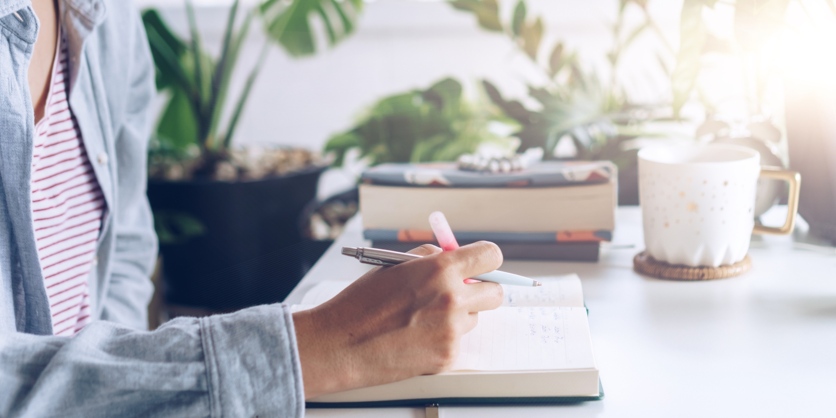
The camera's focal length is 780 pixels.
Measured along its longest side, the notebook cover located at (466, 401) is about 7.1 inches.
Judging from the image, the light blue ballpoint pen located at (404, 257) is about 5.2 inches long.
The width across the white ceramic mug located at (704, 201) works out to 3.8 inches.
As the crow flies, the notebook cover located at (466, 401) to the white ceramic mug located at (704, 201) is 10.7 inches.
